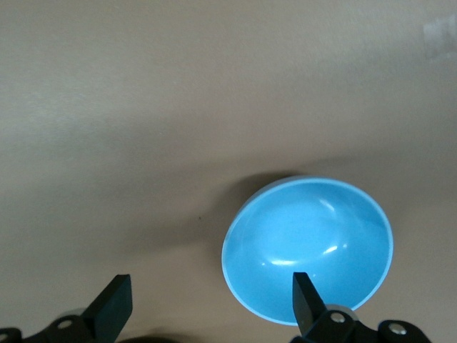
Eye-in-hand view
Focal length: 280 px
Q: Compared with the jaws, is the blue bowl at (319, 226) on the left or the right?
A: right
Q: How far forward is the blue bowl, measured from the fingertips along where the gripper points? I need it in cm. Round it.
A: 9 cm
